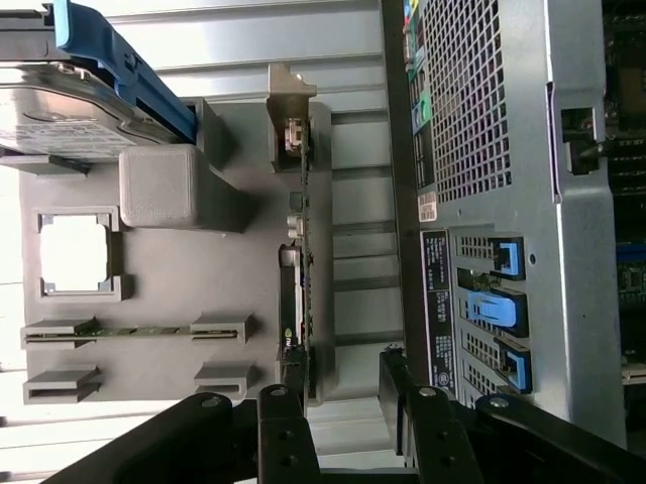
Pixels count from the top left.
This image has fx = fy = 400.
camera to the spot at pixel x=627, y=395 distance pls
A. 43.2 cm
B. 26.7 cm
B
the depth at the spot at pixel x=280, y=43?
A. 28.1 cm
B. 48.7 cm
A
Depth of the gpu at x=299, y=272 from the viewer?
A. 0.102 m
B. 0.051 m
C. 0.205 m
C
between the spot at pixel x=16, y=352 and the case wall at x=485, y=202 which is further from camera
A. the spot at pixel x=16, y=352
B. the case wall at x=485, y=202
A
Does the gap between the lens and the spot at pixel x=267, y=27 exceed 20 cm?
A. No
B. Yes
B
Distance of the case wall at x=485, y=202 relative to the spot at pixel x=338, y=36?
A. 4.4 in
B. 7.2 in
B
